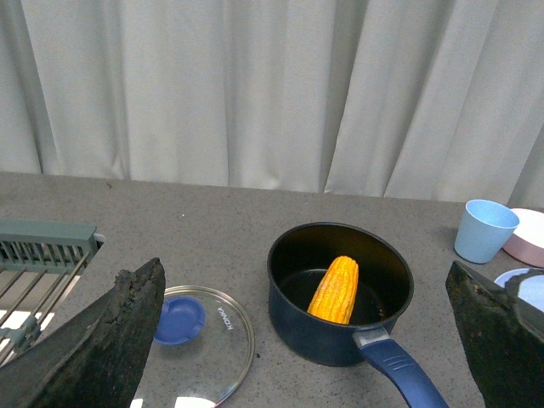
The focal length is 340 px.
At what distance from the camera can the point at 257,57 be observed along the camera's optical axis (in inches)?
22.60

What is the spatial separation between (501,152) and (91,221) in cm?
77.1

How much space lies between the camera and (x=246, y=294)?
47.3 centimetres

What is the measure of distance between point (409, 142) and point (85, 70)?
1.956ft

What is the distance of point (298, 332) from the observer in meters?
0.37

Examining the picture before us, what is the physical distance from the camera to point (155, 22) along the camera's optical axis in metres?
0.54

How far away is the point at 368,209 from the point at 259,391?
0.42 metres

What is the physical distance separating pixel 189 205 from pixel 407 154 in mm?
427

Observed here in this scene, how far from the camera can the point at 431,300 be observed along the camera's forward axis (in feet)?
1.58

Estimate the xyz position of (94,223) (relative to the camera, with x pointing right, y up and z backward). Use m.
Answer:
(-0.310, -0.026, -0.592)

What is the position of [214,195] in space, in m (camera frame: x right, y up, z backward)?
(-0.114, 0.027, -0.679)

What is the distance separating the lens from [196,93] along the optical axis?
1.959ft

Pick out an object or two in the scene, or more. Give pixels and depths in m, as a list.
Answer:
- grey-green rack (42, 256): 0.583 m
- pot (340, 347): 0.355 m

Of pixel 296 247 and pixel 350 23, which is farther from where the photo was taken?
pixel 350 23

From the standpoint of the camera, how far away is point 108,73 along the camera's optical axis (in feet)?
1.99

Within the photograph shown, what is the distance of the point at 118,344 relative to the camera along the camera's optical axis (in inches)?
2.91

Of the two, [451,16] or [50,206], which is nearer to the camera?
[451,16]

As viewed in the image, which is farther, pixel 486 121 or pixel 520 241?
pixel 486 121
